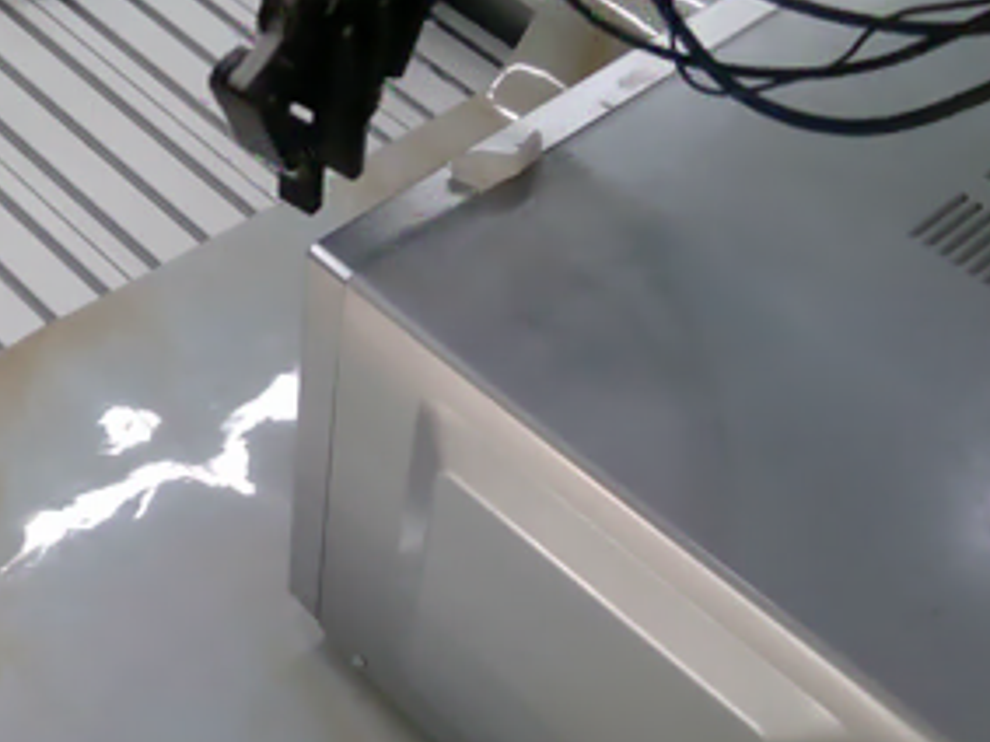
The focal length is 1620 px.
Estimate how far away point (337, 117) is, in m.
0.740
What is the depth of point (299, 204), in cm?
73.2
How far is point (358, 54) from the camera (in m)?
0.703
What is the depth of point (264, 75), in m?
0.640
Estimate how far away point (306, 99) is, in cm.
68.7
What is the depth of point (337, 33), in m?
0.658
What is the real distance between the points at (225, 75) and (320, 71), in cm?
4.9
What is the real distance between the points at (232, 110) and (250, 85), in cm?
3.0
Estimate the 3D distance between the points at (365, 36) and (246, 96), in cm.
7.4
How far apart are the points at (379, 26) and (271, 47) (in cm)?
5.9
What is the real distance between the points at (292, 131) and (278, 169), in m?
0.042
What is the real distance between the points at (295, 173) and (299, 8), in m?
0.089
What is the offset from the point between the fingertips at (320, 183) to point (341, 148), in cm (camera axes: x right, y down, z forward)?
1.0, -1.6, -0.1
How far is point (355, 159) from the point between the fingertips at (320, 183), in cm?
2.0
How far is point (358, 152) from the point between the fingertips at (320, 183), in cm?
2.3
